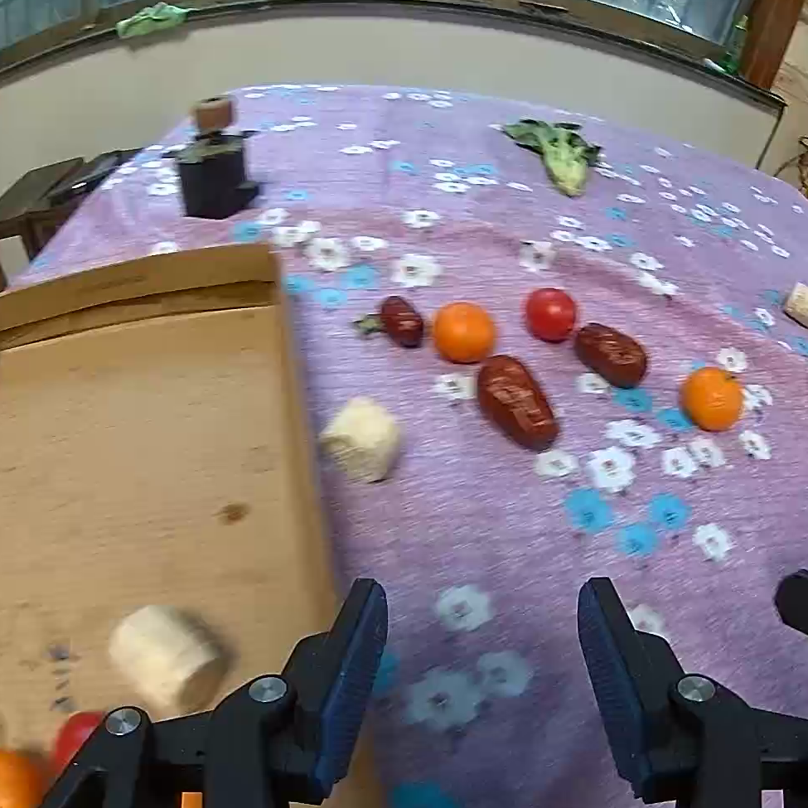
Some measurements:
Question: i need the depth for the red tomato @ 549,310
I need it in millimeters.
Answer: approximately 270 mm

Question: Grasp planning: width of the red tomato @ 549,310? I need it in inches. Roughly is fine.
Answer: approximately 1 in

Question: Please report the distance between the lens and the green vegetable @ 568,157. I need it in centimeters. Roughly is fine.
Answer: approximately 43 cm

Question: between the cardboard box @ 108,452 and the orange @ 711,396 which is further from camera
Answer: the orange

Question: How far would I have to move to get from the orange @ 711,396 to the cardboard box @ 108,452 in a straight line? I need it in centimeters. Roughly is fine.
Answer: approximately 30 cm

